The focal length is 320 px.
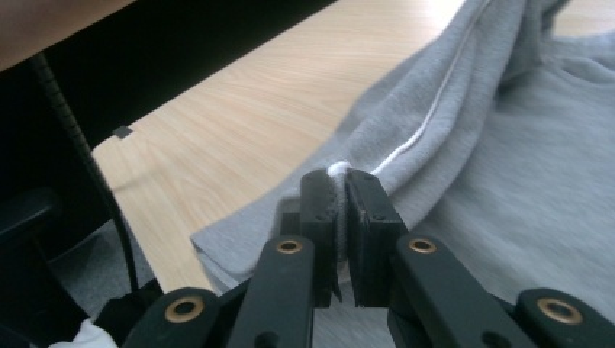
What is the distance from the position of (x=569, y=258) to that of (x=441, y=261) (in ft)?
0.49

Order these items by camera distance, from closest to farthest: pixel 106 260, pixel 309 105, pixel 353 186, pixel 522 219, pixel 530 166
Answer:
1. pixel 353 186
2. pixel 522 219
3. pixel 530 166
4. pixel 309 105
5. pixel 106 260

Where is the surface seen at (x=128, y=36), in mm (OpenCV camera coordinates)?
(-444, -340, 778)

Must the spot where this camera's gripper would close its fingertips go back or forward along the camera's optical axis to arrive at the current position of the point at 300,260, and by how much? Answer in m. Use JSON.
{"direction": "back", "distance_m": 0.045}

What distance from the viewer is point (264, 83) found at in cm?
45.7

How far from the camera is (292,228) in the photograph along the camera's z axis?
86 millimetres

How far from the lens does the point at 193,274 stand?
241 millimetres

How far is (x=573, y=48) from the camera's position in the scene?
0.919 ft

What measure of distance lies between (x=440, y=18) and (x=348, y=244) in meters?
0.46

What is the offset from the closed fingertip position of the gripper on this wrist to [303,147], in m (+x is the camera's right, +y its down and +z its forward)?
(-0.012, -0.033, 0.205)

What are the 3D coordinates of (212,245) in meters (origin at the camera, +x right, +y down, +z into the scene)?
(-0.075, 0.057, 0.249)

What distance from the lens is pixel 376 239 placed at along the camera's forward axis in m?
0.08

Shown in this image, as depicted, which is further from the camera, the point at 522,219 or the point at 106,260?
the point at 106,260

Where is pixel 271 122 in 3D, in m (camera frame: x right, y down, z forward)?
(-0.041, -0.060, 0.371)

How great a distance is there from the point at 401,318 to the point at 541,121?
23.9 cm

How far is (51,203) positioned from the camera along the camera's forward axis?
0.38 m

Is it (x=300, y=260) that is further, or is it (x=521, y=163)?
(x=521, y=163)

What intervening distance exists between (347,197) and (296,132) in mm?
247

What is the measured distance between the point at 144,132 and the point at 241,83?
16.1 centimetres

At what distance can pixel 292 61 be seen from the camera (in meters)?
0.48

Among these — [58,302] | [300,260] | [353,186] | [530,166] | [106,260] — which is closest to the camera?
[300,260]

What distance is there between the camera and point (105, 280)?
114.4cm

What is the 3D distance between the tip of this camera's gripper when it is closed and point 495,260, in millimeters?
122

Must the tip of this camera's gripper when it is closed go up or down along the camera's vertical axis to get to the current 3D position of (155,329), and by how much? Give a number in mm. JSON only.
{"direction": "down", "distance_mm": 20}

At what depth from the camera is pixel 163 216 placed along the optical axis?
0.997 ft

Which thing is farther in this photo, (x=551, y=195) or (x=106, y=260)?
(x=106, y=260)

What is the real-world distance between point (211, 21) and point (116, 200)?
629 mm
